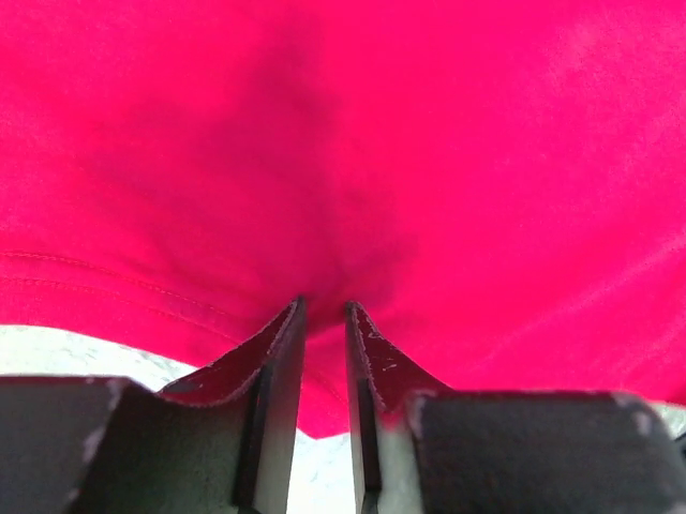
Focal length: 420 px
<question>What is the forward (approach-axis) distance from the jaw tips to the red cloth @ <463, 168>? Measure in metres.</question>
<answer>0.027m from the fingertips.</answer>
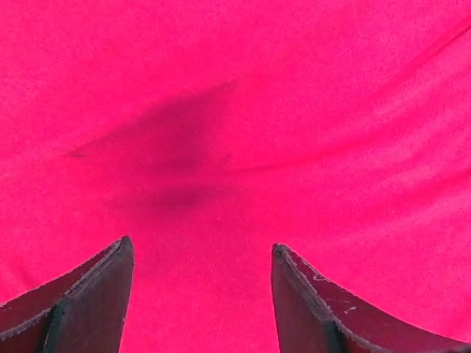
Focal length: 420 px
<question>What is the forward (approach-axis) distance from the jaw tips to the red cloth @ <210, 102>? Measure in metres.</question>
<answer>0.106m from the fingertips.</answer>
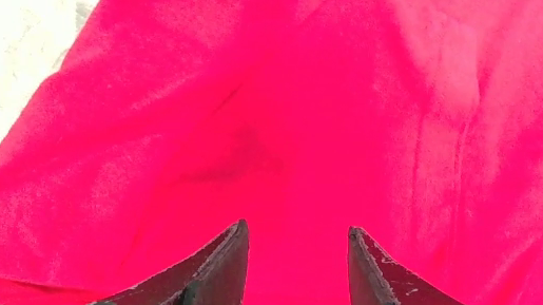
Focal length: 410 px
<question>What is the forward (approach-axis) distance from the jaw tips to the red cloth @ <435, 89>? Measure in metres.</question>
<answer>0.105m from the fingertips.</answer>
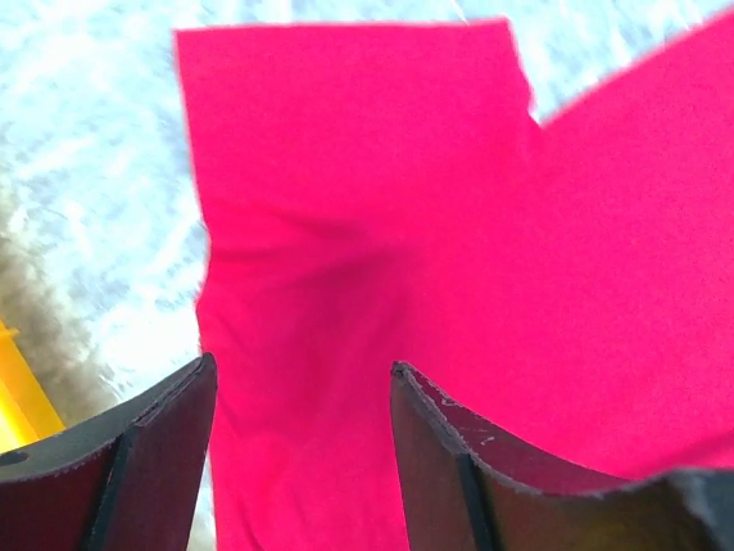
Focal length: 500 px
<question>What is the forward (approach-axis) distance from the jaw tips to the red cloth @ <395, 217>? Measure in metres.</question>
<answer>0.120m from the fingertips.</answer>
